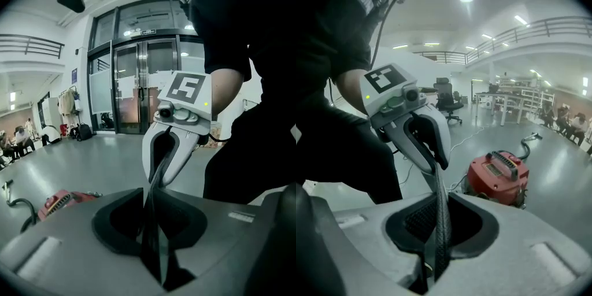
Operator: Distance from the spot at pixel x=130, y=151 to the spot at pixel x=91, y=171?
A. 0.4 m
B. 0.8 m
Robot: B. 0.8 m
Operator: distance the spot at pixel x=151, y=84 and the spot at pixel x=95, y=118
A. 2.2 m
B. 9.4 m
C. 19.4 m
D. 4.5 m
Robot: A. 2.2 m
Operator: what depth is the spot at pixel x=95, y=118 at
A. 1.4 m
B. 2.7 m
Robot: B. 2.7 m
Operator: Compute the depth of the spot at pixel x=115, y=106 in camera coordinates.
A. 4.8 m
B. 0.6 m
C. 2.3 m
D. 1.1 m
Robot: C. 2.3 m
